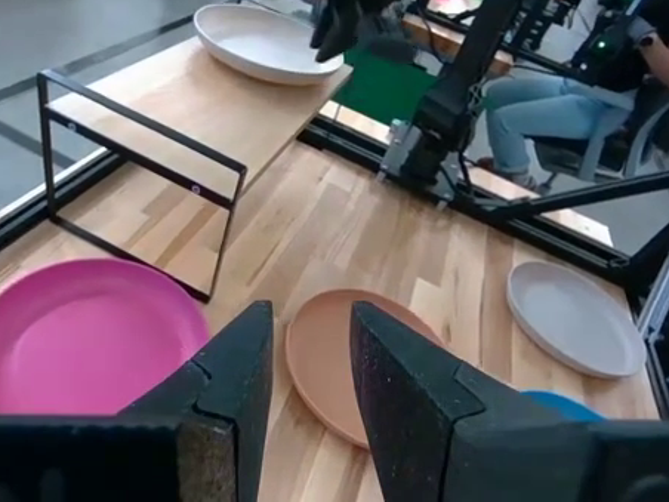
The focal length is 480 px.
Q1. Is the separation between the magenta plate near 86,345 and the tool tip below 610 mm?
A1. Yep.

